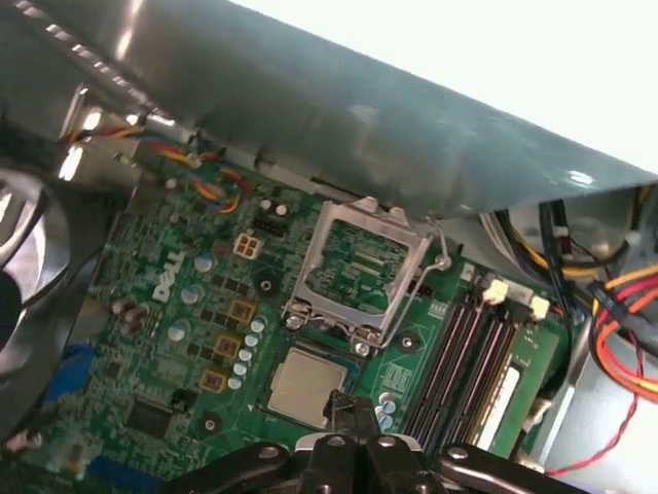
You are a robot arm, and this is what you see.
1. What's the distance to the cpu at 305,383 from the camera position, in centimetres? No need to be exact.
about 20 centimetres
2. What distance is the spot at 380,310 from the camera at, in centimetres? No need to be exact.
about 20 centimetres
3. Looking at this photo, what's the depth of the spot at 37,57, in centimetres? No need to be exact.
about 13 centimetres
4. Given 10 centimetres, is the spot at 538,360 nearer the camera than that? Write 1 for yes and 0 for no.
0
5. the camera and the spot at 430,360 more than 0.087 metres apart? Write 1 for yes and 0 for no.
1
